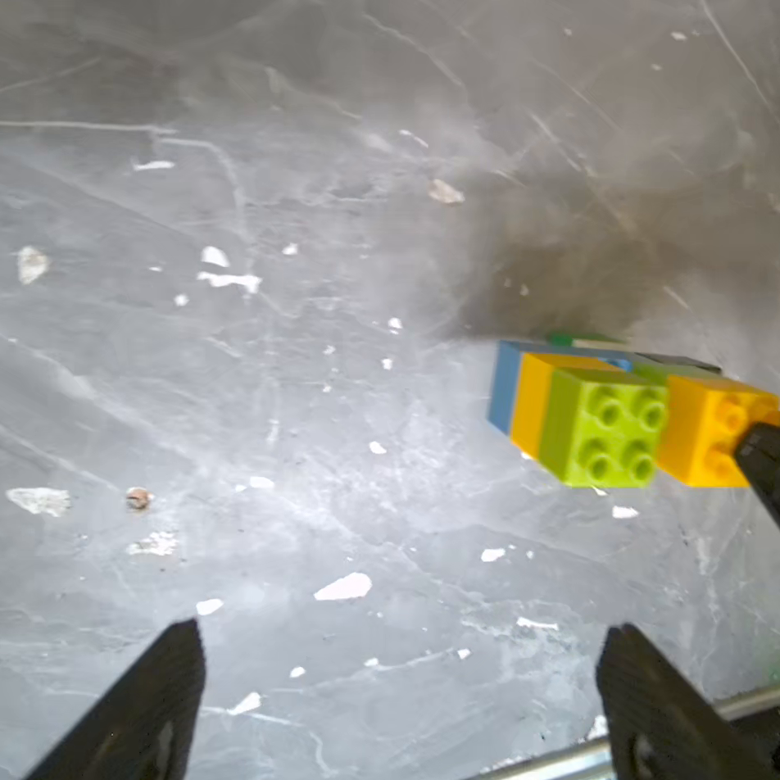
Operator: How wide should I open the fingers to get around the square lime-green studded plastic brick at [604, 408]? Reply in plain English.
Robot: The square lime-green studded plastic brick at [604, 408]: about 3.8cm.
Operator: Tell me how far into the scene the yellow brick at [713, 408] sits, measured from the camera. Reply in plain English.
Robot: I'd say 17.9cm.
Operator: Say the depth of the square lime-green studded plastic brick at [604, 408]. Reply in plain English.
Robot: 18.1cm.
